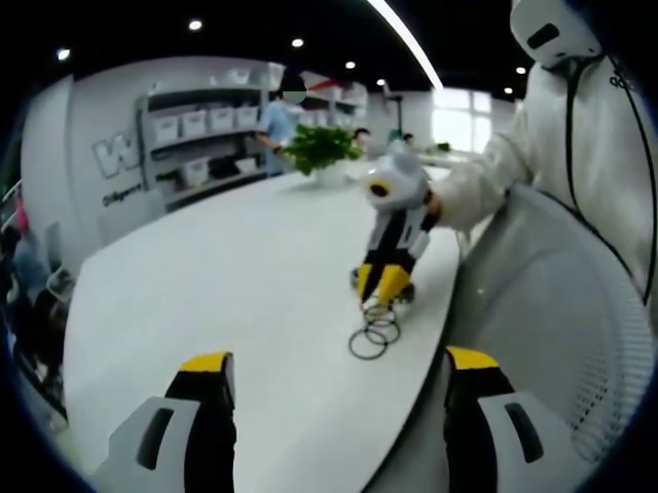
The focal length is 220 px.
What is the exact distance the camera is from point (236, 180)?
100.96 inches

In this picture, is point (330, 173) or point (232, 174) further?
point (232, 174)

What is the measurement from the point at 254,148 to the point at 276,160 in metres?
1.506

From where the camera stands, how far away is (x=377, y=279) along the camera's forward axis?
0.271m

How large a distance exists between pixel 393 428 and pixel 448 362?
0.389 feet

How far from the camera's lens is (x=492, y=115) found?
3.074 metres

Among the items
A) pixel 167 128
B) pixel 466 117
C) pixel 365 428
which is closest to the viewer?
pixel 365 428

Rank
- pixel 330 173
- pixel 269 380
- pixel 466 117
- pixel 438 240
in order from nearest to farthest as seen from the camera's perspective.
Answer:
pixel 269 380 → pixel 438 240 → pixel 330 173 → pixel 466 117

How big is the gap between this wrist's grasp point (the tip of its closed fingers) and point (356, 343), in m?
0.137

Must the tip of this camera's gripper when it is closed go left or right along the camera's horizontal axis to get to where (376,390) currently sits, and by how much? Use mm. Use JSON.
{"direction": "right", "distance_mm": 38}

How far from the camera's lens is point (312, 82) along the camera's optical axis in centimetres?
311.8

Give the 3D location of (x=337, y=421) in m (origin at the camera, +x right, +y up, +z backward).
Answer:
(0.002, -0.156, -0.157)

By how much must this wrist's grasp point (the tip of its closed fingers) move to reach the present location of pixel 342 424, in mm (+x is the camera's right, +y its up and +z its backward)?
(3, -99, -38)

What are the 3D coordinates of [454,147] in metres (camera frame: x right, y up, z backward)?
(2.613, 2.280, -3.879)

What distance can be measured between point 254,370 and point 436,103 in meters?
5.503

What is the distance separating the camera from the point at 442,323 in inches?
10.05

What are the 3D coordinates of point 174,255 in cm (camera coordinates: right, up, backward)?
(-42.5, -0.9, -46.5)

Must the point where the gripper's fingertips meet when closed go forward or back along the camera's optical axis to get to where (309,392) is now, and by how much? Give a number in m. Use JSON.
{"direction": "forward", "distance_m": 0.070}

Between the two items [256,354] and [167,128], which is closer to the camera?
[256,354]

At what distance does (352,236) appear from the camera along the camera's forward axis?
1.639 feet

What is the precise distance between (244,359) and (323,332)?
0.104 metres

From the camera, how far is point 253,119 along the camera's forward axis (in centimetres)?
204.0

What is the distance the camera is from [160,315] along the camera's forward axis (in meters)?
0.272

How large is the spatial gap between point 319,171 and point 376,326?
32.61 inches

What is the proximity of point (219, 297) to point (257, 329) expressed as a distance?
0.109 metres

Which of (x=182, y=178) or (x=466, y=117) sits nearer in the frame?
(x=182, y=178)

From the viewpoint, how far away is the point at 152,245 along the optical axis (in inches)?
21.00
